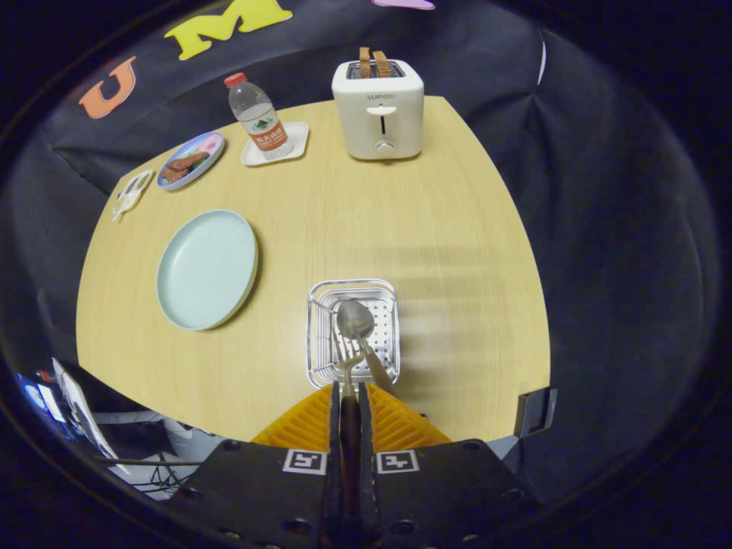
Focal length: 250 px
<question>What's the z-distance of the wooden counter at (331,229) from the camera? Tell me briefly.</question>
<answer>Close to 34.7 cm.</answer>
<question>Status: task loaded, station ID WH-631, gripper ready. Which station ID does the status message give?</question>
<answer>WH-631</answer>
<question>How far would I have to move to get from the point at (189,159) to the white toaster at (380,110) in a straight line? Answer in a sentence.</question>
<answer>The distance is about 45.9 cm.</answer>
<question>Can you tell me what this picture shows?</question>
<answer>A gripper reaches over a light wooden table holding a metal basket with cutlery, plates, a bottle and a toaster, with dark fabric behind.</answer>
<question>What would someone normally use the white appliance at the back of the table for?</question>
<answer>It is a toaster, used for browning slices of bread.</answer>
<question>The point at (258,232): less than 20 cm from camera?</question>
<answer>no</answer>
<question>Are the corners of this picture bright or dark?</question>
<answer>The corners are dark, with the view fading to black around the edges.</answer>
